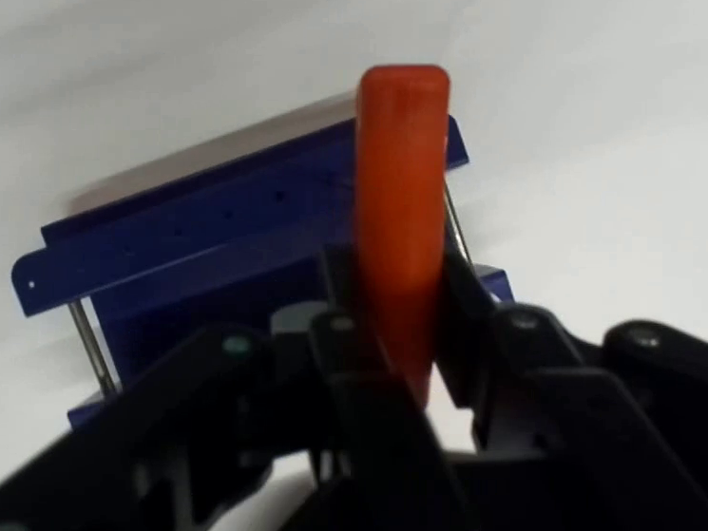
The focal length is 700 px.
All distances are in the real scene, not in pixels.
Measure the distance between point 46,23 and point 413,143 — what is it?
25.5cm

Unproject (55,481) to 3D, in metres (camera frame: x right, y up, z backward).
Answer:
(-0.038, -0.027, -0.085)

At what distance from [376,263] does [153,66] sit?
0.225 metres

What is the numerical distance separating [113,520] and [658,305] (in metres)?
0.324

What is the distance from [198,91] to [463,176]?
13.3 centimetres

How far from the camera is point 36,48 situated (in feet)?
1.057

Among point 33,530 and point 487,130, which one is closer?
point 33,530

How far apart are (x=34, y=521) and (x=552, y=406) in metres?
0.069

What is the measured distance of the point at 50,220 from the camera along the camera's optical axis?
1.097 feet

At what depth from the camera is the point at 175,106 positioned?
330 millimetres

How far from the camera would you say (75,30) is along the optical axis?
0.322 m

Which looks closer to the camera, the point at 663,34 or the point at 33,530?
the point at 33,530

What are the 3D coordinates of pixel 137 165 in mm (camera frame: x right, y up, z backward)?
(-107, 49, -335)

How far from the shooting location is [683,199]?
0.347m

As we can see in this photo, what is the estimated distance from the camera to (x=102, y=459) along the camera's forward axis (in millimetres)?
89

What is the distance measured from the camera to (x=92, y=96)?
327 millimetres

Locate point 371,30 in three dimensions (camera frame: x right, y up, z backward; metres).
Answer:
(0.007, 0.110, -0.331)

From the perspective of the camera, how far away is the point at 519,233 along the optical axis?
345 mm

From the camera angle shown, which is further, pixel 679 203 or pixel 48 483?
pixel 679 203

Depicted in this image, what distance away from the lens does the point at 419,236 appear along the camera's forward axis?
0.147m

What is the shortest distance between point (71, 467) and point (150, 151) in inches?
10.55
